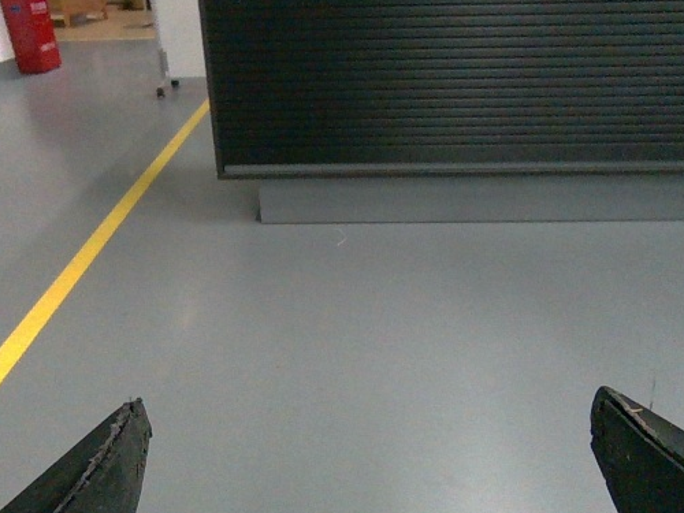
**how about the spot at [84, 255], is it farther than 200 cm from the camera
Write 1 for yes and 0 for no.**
0

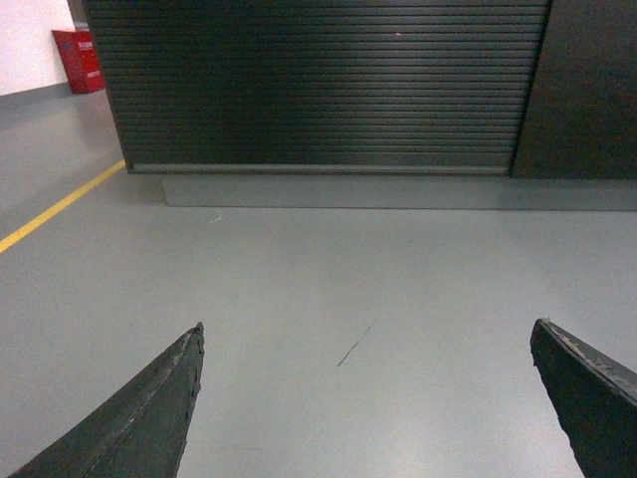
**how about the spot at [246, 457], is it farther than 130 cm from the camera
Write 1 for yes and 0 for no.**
0

